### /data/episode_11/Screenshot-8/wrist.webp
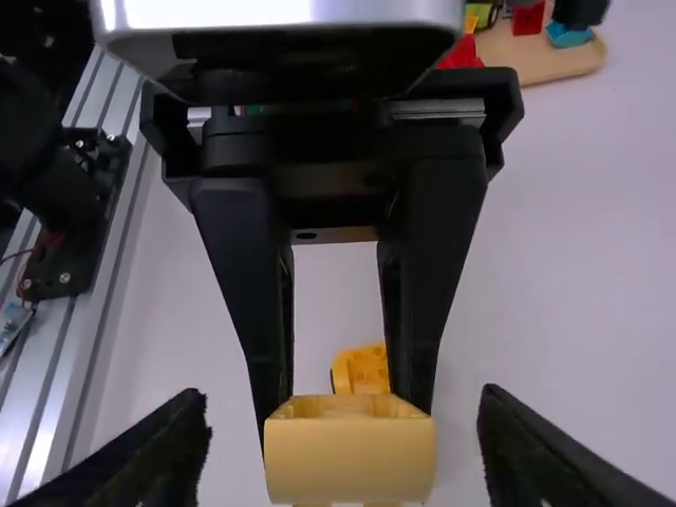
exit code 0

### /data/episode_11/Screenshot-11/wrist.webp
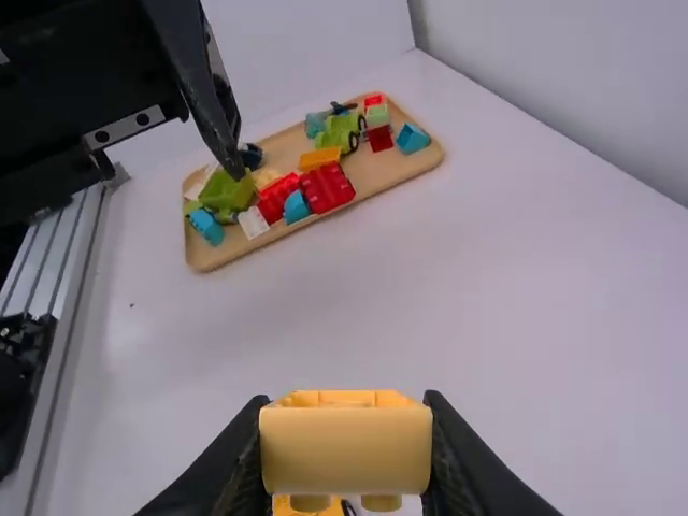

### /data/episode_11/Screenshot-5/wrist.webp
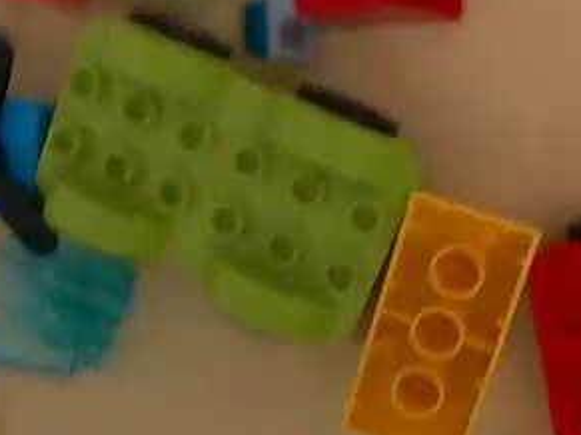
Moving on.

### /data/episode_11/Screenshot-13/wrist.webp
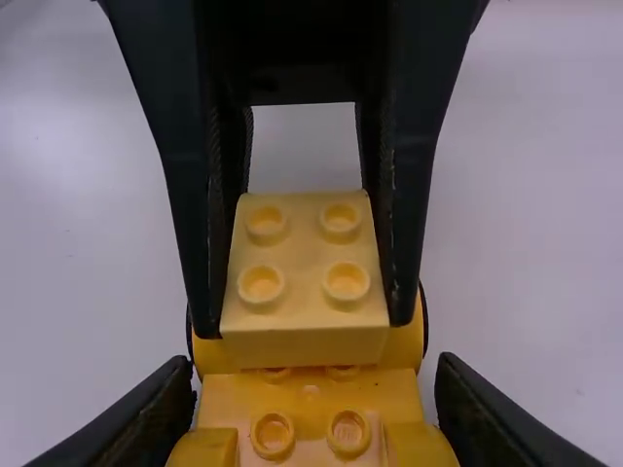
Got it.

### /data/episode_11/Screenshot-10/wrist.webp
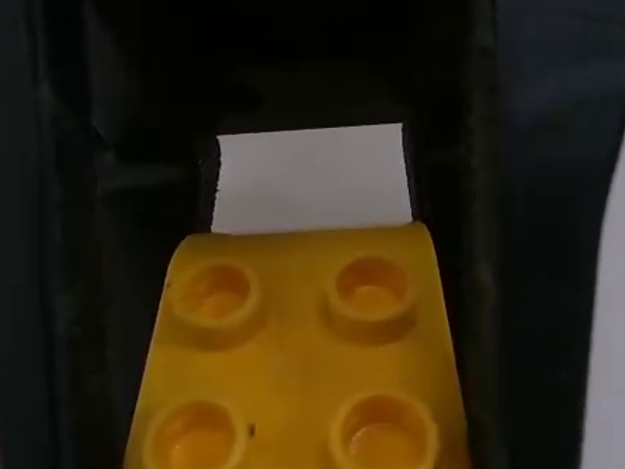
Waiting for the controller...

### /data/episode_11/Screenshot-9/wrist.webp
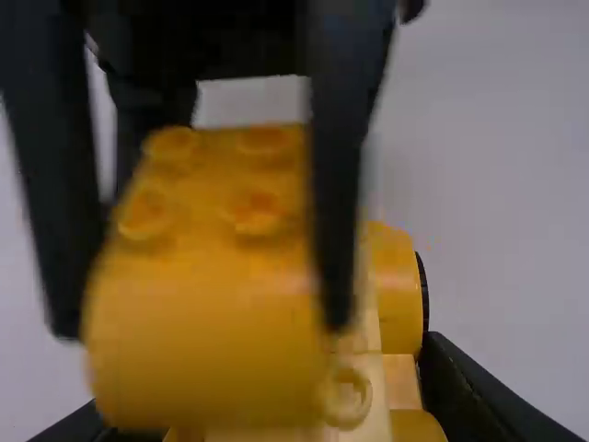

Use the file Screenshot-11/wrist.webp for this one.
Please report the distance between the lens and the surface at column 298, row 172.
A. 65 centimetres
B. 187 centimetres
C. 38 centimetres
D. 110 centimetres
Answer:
A.
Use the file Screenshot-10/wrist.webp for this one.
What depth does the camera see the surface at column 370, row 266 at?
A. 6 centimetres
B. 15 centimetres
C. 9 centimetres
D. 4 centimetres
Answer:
A.
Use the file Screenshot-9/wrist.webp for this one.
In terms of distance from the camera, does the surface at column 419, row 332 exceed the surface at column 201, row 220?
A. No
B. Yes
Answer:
B.
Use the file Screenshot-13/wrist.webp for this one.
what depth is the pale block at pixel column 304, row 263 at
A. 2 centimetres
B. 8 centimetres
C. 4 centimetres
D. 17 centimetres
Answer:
B.
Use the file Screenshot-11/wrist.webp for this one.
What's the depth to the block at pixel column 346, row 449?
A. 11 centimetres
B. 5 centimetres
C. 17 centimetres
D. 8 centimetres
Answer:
D.
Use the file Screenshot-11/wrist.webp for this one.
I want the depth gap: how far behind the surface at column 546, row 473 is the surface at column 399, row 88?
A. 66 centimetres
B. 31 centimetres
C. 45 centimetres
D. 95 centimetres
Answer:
C.
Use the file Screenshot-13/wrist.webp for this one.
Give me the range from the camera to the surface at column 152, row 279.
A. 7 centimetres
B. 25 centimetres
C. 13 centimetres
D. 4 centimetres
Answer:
C.
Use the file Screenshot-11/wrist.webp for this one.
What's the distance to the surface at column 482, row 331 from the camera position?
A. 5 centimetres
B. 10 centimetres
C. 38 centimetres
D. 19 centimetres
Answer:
C.
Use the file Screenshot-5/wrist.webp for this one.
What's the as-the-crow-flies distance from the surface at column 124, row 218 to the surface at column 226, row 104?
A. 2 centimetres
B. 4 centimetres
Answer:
B.
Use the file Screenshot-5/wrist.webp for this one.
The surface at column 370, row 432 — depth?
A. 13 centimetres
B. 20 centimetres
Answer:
B.
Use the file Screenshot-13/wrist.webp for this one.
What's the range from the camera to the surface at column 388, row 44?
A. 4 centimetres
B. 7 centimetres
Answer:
B.
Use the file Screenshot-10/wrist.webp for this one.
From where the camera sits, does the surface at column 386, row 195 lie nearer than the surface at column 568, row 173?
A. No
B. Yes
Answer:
A.
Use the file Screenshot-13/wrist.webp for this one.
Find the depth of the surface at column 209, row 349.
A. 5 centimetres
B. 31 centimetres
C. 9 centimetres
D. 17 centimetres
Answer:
C.
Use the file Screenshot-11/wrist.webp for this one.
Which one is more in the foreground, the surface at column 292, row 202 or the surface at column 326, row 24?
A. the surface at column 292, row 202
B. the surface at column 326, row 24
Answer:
A.
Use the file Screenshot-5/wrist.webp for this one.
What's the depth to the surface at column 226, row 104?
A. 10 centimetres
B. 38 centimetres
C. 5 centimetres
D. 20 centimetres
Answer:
D.
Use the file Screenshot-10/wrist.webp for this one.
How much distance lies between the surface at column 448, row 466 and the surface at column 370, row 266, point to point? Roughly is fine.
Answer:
2 centimetres
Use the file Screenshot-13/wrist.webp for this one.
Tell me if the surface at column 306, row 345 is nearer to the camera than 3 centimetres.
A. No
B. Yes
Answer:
A.
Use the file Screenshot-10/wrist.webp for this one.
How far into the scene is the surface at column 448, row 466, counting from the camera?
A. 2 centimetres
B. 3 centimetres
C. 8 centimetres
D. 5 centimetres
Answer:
D.
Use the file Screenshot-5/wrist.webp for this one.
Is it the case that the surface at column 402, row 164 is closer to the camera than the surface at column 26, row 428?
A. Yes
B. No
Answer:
A.
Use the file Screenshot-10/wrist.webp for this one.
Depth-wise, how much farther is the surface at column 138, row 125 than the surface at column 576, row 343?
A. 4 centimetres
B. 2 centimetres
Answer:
A.
